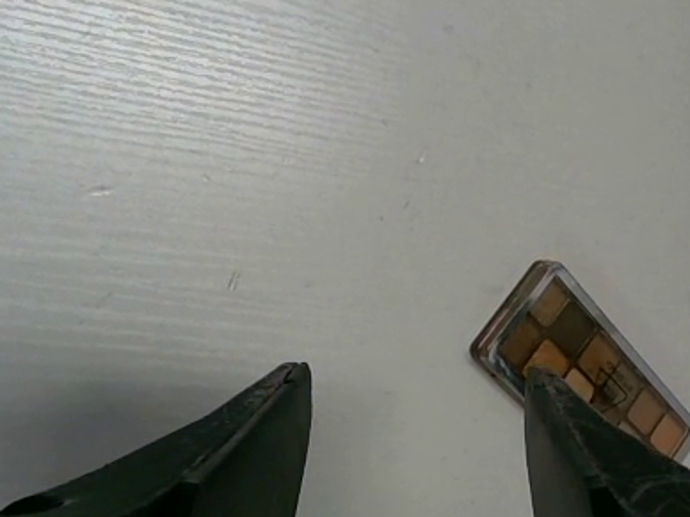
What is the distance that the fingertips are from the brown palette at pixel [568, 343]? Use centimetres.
16.3 centimetres
